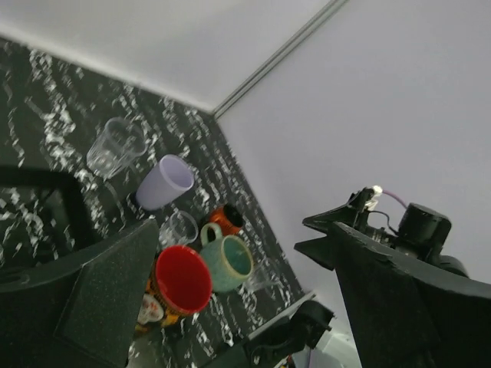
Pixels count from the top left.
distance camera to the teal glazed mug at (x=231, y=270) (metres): 0.572
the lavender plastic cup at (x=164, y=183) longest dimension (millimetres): 124
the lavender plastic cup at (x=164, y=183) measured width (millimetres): 67
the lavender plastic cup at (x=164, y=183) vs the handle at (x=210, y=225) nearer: lavender plastic cup
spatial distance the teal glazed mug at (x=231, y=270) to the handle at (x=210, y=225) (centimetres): 11.1
